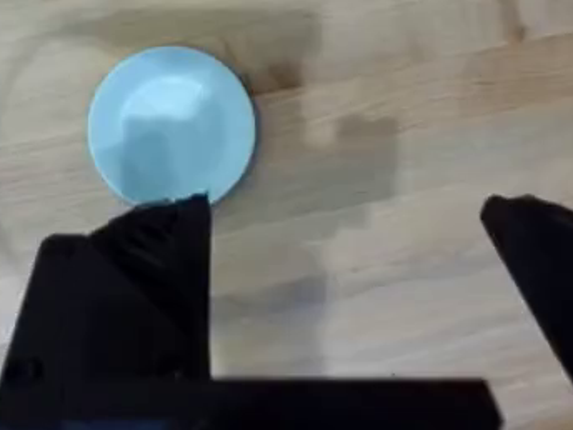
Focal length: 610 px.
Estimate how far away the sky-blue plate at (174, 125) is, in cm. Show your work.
Actual size: about 11.6 cm
Opposite edges: (87, 127), (255, 123)
Apparent size = sqrt((255 - 87)^2 + (127 - 123)^2) = 168 px
Distance = focal length * actual size / apparent size = 610 * 11.6 / 168 = 42.1 cm
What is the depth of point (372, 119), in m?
0.433
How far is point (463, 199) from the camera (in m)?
0.444
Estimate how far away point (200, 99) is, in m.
0.419
